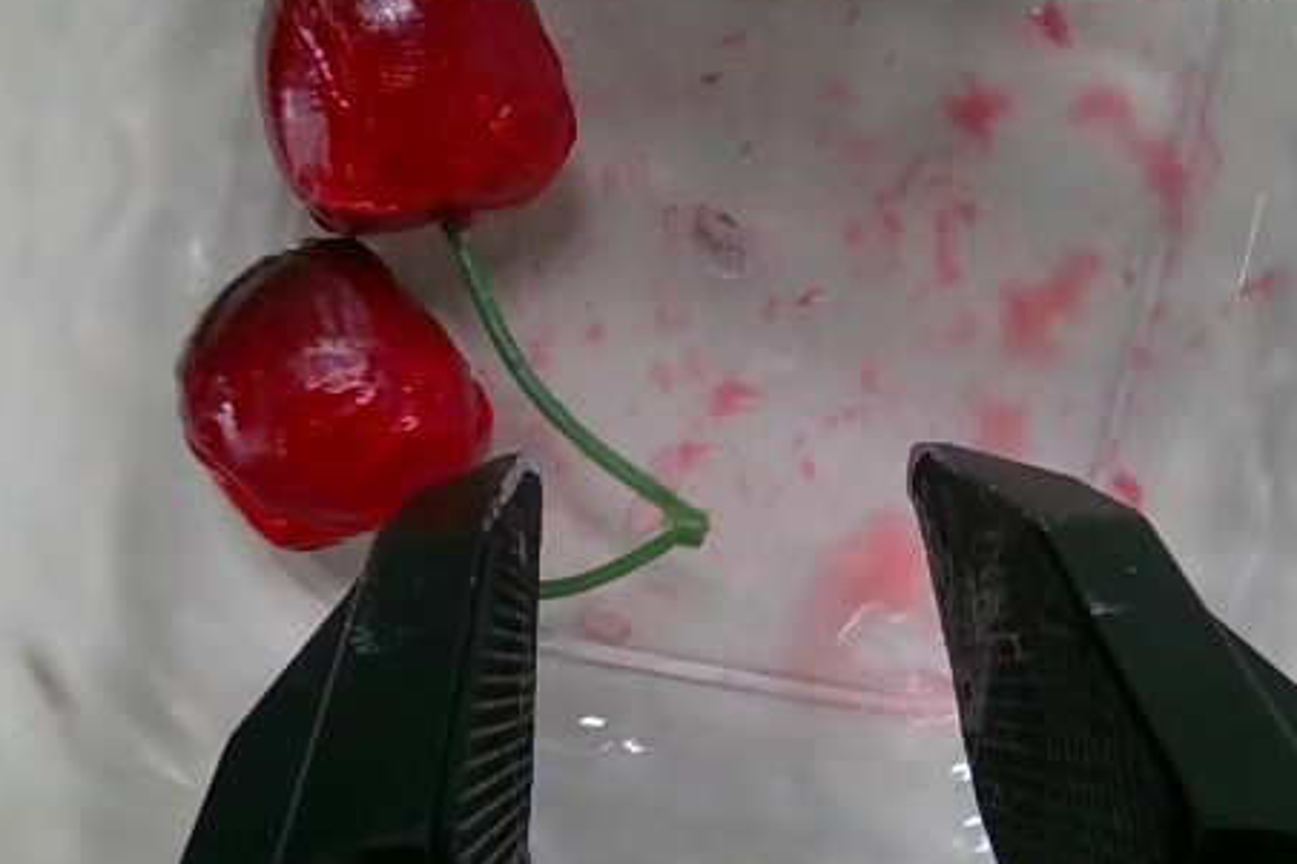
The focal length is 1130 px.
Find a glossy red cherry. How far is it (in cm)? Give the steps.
Pixel: (417, 107)
Opposite edges: (266, 115), (545, 36)
Size in pixels = sqrt((545 - 266)**2 + (115 - 36)**2) = 290 px
Real size ~ 2.7 cm
Depth = focal length * real size / size in pixels = 1130 * 2.7 / 290 = 10.5 cm
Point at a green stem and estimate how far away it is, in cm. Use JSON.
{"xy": [684, 523], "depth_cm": 12.9}
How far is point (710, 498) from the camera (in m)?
0.129
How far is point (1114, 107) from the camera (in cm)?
12.5
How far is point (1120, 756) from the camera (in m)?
0.064
